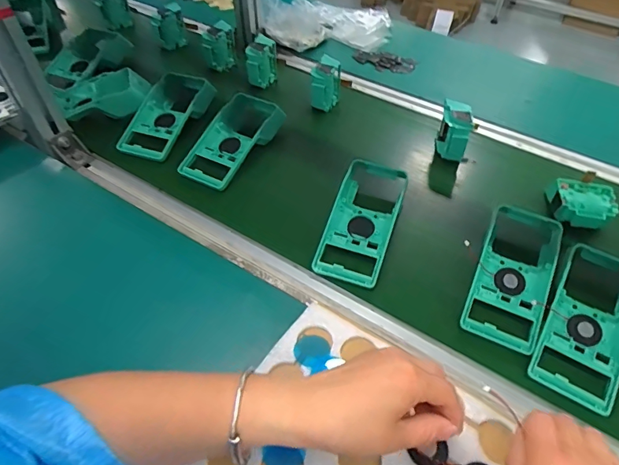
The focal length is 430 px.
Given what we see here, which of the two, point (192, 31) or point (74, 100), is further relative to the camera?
point (192, 31)

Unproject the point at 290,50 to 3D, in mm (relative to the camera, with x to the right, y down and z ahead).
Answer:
(-40, -401, 941)

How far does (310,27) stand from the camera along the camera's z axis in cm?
90.9

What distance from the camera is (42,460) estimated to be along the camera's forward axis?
293 mm

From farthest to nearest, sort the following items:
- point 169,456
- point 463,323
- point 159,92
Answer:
1. point 159,92
2. point 463,323
3. point 169,456

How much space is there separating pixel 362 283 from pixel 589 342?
255 mm

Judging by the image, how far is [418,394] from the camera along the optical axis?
288mm

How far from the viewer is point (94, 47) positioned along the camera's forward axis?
96.5cm

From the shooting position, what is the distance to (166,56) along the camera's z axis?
1005mm

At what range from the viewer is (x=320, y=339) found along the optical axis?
1.435ft

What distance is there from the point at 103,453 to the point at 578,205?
23.63 inches

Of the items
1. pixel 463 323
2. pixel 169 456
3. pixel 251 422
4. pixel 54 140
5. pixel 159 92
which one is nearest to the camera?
pixel 251 422

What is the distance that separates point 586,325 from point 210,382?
1.323 ft

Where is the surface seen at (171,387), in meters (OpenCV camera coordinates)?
(-0.098, 0.112, 0.327)

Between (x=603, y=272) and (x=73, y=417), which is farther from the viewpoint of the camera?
(x=603, y=272)

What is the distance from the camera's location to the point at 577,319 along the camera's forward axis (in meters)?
0.474

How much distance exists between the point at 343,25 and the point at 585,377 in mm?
863

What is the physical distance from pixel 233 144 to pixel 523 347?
0.499m

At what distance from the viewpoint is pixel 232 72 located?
37.15 inches

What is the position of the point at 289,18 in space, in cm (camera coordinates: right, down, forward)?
(-3.9, -45.1, 89.6)

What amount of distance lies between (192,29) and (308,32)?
0.279 metres

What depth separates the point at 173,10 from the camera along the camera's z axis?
3.076 ft

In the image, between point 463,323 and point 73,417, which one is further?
point 463,323
